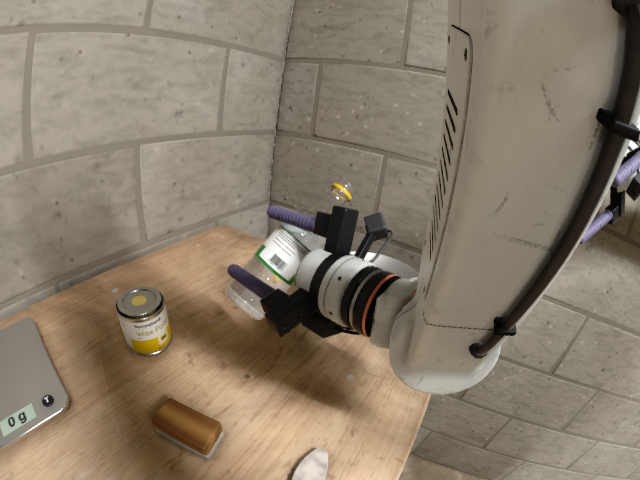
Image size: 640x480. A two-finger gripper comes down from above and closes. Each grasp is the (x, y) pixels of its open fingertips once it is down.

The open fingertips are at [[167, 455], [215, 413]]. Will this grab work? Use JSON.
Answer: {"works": true}

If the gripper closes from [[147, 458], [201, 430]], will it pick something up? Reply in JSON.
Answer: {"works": false, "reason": "finger_hits_object"}

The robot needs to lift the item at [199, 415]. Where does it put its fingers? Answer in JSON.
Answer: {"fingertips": [[175, 453], [203, 412]]}

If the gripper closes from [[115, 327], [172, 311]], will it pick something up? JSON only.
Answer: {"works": true}

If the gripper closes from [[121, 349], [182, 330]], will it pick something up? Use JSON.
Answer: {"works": false, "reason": "slips"}

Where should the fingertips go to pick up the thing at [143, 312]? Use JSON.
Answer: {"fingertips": [[114, 325], [172, 310]]}

